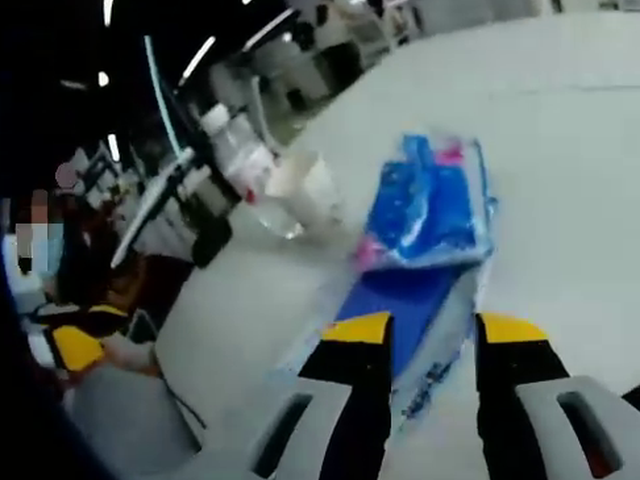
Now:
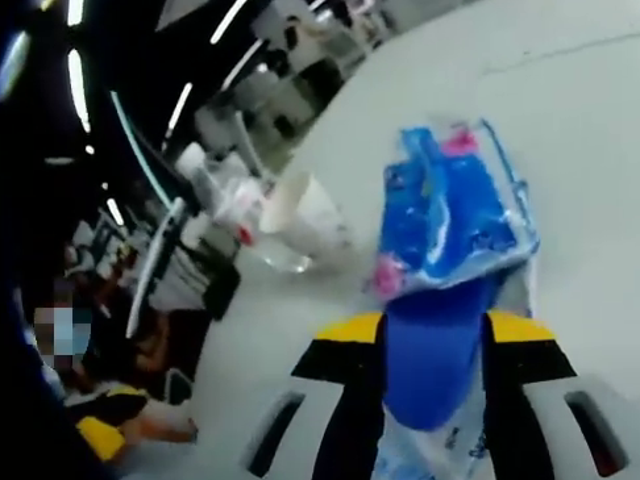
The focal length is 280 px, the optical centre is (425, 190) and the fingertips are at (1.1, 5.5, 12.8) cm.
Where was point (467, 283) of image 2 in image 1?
[428, 269]
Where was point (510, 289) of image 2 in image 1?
[463, 282]
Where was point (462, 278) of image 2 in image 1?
[425, 262]
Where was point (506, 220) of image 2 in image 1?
[471, 225]
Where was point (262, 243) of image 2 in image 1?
[264, 205]
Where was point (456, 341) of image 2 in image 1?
[412, 314]
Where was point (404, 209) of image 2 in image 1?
[393, 201]
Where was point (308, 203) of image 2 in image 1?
[313, 179]
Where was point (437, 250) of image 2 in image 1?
[410, 237]
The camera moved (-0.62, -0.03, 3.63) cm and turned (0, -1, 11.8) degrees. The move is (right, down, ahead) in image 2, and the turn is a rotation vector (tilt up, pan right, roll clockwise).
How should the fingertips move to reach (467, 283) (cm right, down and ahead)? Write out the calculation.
Match in image 1: (428, 269)
Lens distortion: too large to triangulate
Depth by eye ≈ 16.2 cm
Right of the camera ≈ 2.6 cm
Down from the camera ≈ 5.7 cm
From the fingertips = (right, down, depth) - fingertips = (2.6, 5.7, 16.2) - (1.1, 5.5, 12.8) = (1.5, 0.2, 3.4) cm
Would the fingertips close on that exact spot? no
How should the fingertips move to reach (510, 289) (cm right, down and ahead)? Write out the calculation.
Match in image 1: (463, 282)
Lens distortion: too large to triangulate
Depth by eye ≈ 14.5 cm
Right of the camera ≈ 4.8 cm
Down from the camera ≈ 5.6 cm
From the fingertips = (right, down, depth) - fingertips = (4.8, 5.6, 14.5) - (1.1, 5.5, 12.8) = (3.7, 0.1, 1.7) cm
Would the fingertips close on that exact spot? no
